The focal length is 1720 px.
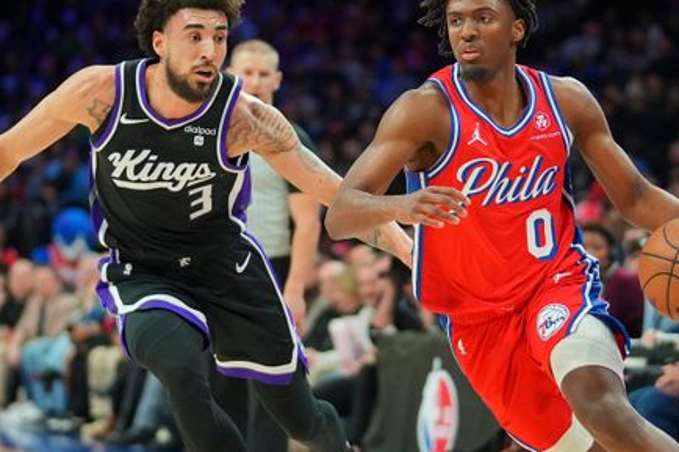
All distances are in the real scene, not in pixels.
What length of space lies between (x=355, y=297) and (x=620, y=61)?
8446 mm

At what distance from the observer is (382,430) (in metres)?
10.1

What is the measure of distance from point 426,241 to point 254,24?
1797cm

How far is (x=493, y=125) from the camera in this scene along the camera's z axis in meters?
5.14

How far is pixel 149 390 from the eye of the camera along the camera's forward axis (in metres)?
12.5

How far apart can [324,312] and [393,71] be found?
32.2 feet

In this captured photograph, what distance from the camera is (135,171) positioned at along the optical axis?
5560 mm

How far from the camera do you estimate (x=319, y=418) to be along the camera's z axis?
231 inches

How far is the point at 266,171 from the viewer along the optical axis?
297 inches

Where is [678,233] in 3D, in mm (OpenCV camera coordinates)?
(990, 23, 5029)

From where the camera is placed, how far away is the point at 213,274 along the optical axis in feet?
18.7

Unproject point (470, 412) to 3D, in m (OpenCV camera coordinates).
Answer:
(0.71, 1.00, 9.28)

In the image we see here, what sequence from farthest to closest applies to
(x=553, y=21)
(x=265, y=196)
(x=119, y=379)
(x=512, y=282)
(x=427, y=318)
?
(x=553, y=21)
(x=119, y=379)
(x=427, y=318)
(x=265, y=196)
(x=512, y=282)

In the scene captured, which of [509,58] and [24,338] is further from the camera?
[24,338]

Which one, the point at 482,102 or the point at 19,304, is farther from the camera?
the point at 19,304

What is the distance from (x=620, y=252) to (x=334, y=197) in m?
5.28

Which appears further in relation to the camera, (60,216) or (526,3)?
(60,216)

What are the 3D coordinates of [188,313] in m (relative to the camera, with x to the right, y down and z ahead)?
(-0.48, 0.28, 5.52)

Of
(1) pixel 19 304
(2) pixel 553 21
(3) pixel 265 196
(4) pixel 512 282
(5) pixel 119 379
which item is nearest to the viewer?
(4) pixel 512 282

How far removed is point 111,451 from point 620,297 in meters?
4.54

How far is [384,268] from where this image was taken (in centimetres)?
1046

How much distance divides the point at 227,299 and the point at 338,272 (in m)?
5.60

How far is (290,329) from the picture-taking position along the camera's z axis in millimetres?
5787
